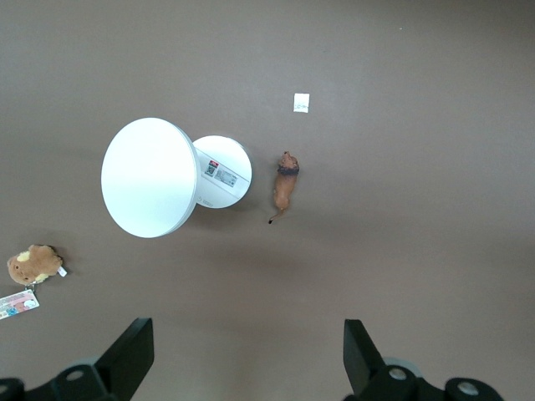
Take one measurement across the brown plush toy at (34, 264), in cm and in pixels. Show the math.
Actual size ≈ 5.6 cm
Edge pixels: (26, 252), (43, 279)
Size in the image = sqrt((43 - 26)^2 + (279 - 252)^2) = 32 px
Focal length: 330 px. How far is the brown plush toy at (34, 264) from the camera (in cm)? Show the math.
Distance from the camera = focal length * actual size / size in the image = 330 * 5.6 / 32 = 57.7 cm
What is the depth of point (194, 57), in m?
0.516
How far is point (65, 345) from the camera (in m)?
0.618
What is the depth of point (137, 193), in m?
0.317
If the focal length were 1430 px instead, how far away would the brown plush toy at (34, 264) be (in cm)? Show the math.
Distance from the camera = focal length * actual size / size in the image = 1430 * 5.6 / 32 = 250.2 cm
